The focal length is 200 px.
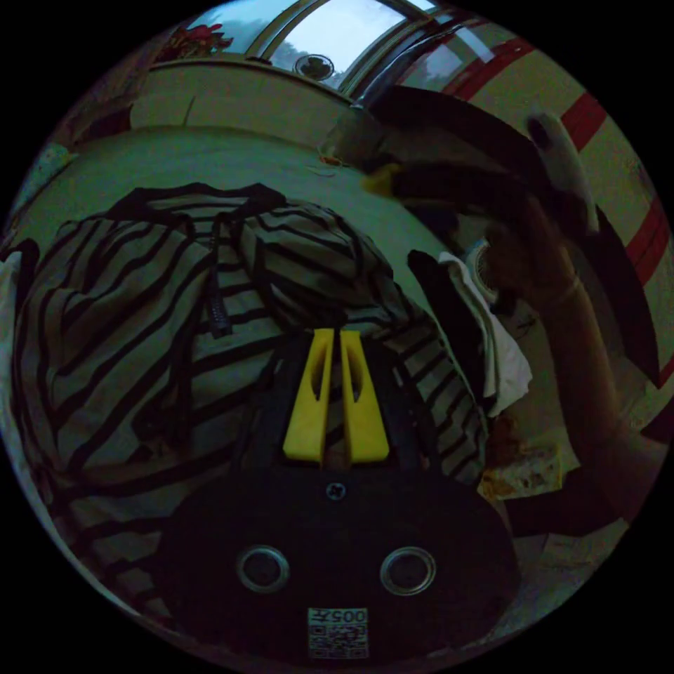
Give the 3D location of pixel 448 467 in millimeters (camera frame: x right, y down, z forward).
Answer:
(198, 230, 294)

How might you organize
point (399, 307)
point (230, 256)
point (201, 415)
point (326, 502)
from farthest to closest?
point (399, 307), point (230, 256), point (201, 415), point (326, 502)

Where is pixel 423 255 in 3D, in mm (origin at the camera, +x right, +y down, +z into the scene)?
(270, -292, 583)

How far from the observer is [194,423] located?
0.17m

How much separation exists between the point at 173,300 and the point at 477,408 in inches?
26.22

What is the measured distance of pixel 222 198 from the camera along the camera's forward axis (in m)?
0.32

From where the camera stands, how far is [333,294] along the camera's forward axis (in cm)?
32.6

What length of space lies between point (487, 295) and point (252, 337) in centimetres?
118.2

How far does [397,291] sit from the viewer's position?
0.39 meters

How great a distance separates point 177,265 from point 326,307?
0.24m

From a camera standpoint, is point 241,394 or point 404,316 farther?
point 404,316

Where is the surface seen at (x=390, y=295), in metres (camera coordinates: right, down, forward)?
(0.094, -0.095, 0.375)

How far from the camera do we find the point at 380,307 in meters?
0.36

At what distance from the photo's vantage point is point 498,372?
0.44 metres

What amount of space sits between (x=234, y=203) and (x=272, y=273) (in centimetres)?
23.2

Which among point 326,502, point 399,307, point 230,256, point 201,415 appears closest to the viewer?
point 326,502

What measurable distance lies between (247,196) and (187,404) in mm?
450

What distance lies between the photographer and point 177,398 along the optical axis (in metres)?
0.17

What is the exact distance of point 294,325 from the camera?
0.28 meters

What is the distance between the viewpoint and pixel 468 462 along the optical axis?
0.32 metres

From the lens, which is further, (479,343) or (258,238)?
(479,343)

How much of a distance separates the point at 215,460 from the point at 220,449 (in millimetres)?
14
